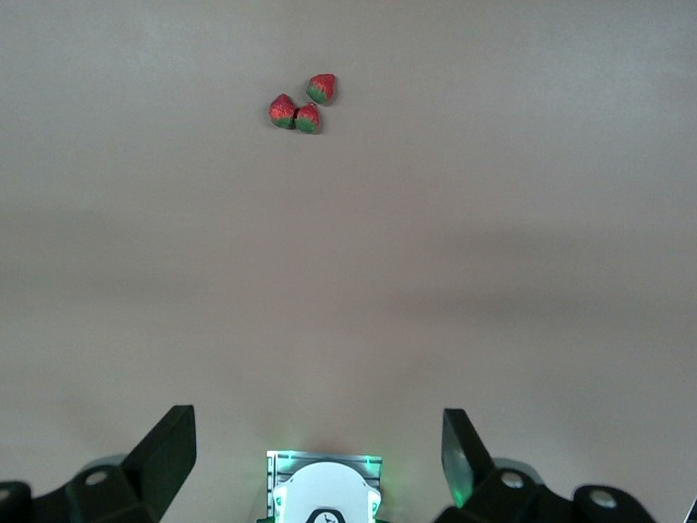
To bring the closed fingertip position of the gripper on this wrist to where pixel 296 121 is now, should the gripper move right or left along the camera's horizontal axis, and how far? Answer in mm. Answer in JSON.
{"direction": "left", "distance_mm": 57}

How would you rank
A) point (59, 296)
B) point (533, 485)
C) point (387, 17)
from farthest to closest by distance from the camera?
point (59, 296) → point (387, 17) → point (533, 485)

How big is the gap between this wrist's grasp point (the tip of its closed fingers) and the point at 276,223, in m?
0.447

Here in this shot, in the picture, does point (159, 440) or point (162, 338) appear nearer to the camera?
point (159, 440)

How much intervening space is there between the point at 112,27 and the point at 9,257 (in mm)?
357

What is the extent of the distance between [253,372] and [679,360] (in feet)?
2.202

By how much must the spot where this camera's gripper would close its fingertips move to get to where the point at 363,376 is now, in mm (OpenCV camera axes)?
(30, 119, 502)

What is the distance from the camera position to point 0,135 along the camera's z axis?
0.546 m

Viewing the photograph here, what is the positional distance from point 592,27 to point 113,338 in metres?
0.782

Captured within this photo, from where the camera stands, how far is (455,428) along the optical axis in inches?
5.19

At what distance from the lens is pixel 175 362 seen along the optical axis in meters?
0.656

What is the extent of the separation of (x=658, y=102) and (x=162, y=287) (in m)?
0.716

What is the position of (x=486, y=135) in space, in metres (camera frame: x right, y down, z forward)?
(0.176, -0.166, 0.548)

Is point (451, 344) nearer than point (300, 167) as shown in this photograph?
No

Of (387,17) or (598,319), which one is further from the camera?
(598,319)

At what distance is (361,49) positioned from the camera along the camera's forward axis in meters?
0.517

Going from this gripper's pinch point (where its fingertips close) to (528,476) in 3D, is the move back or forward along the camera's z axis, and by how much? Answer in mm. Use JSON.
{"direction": "back", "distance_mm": 58}

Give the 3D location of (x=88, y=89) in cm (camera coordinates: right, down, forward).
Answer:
(-33.2, -22.0, 52.8)

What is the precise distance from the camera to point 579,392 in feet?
2.221

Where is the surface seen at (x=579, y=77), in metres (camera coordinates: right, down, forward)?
(0.288, -0.233, 0.525)

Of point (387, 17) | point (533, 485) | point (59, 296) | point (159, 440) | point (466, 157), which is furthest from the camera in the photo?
point (59, 296)

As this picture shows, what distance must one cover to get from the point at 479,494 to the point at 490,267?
53.6cm

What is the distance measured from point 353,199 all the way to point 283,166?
0.103 metres

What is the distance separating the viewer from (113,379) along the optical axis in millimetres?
667

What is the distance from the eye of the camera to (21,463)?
722mm

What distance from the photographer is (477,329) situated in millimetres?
639

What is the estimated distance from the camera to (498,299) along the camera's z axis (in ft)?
2.044
